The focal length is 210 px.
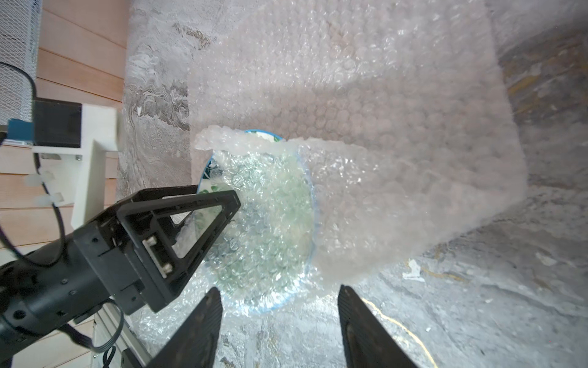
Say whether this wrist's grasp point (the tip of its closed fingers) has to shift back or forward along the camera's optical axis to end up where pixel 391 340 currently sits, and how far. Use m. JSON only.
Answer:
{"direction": "back", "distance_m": 0.032}

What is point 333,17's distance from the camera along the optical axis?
180 mm

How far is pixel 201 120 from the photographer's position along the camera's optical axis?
11.46 inches

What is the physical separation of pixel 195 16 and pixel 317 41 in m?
0.228

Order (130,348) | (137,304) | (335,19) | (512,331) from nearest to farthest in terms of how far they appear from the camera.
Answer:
(512,331) → (137,304) → (335,19) → (130,348)

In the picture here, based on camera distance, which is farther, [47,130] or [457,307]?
[47,130]

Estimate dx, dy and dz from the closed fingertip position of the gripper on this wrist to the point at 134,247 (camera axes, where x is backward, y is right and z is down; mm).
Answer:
(-36, -95, -11)

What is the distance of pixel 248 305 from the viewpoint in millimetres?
152

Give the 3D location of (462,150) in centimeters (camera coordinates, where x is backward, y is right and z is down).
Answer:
(-12.8, 11.3, -1.8)

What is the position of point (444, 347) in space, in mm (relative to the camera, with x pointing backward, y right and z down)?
(-130, 103, 98)

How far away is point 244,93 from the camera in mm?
242

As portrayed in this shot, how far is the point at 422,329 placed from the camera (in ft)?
0.449

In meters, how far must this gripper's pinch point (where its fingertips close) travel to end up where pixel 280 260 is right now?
0.057

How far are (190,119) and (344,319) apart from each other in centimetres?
30.8

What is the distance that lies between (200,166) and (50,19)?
1.519 feet

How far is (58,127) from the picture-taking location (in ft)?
0.493

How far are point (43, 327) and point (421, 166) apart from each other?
0.925 ft

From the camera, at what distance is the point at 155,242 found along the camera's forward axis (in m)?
0.138

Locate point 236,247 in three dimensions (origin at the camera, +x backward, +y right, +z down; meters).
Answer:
(-0.169, -0.038, 0.050)

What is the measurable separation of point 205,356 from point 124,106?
552 millimetres

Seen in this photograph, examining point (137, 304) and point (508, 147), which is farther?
point (137, 304)

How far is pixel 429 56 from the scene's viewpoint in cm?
13.9

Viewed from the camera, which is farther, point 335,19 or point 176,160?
point 176,160

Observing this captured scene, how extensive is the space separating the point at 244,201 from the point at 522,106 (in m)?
0.182

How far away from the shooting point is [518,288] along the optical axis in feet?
0.370

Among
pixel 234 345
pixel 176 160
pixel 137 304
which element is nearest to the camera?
pixel 137 304

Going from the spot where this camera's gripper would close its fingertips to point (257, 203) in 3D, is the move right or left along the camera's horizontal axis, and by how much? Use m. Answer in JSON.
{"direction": "left", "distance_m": 0.021}
